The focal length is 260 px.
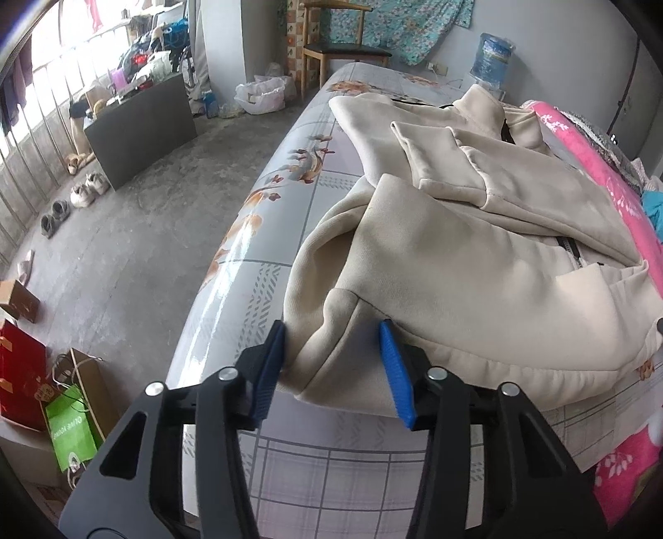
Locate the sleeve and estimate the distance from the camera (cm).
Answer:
[439,162], 20.3 cm

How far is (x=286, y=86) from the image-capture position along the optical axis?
1313 millimetres

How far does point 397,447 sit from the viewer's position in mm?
101

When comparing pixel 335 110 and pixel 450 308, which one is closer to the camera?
pixel 450 308

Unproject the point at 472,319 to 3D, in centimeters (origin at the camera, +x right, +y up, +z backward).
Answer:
(7.8, -3.1, -12.5)

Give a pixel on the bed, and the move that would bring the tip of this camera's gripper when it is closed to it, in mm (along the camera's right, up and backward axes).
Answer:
(289, 464), offset (-20, -60, 39)

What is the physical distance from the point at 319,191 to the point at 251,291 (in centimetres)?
9.4

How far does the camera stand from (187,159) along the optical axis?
103.4 cm

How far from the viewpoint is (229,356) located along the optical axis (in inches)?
4.75

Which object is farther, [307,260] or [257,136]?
[257,136]

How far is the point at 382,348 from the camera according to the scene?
109mm

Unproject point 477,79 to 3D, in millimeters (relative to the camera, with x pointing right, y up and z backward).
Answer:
(1034, 1320, -1230)

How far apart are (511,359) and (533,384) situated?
0.081 ft

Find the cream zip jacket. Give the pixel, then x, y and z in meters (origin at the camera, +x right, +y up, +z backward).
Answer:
[477, 264], at (0.091, 0.000, -0.142)

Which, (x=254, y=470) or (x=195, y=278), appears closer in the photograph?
(x=254, y=470)

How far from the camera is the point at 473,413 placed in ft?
0.19

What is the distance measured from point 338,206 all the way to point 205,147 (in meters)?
1.27

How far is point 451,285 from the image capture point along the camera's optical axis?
0.13m

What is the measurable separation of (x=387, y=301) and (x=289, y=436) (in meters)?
0.08

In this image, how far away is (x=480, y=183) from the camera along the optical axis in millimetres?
186
